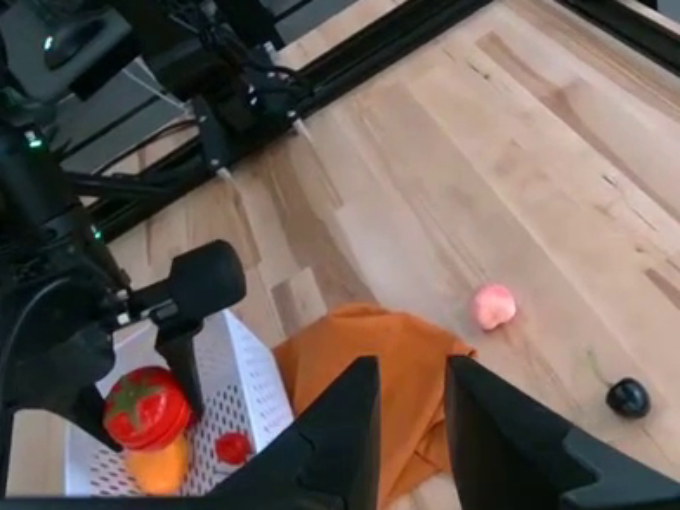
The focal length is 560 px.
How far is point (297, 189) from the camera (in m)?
0.61
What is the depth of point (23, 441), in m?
0.56
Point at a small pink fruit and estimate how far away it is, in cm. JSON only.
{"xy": [495, 307], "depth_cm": 40.9}
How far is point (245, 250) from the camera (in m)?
0.59
